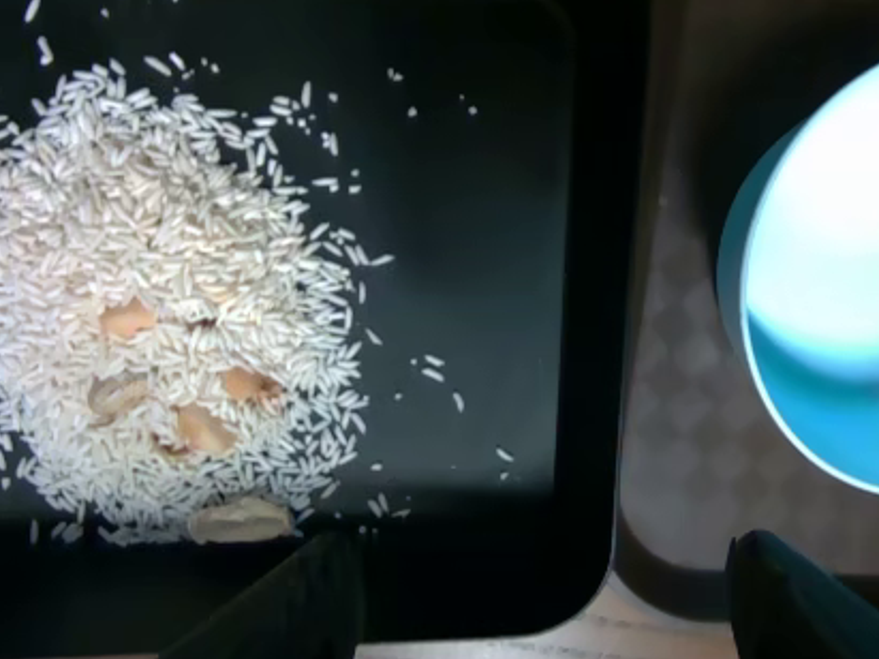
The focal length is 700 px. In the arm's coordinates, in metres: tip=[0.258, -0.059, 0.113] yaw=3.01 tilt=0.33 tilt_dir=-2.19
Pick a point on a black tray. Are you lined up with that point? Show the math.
Black tray: at (490, 150)
Going straight down, the gripper lands at: (474, 369)
Gap right in the image ≈ 0.005 m
Gap up in the image ≈ 0.065 m
Image right, in the arm's axes = (cos(yaw), sin(yaw)) = (cos(3.01), sin(3.01)) = (-0.991, 0.131)
Image up, in the arm's axes = (-sin(yaw), cos(yaw)) = (-0.131, -0.991)
Move = gap right × image right + gap up × image up = 0.005 × (-0.991, 0.131) + 0.065 × (-0.131, -0.991) = (-0.013, -0.064) m
Target = tip + move = (0.258, -0.059) + (-0.013, -0.064) = (0.245, -0.123) m
Length of the move = √((-0.013)² + (-0.064)²) = 0.065 m
Lined up (within 0.02 m)? 0.065 ≥ 0.02, so no
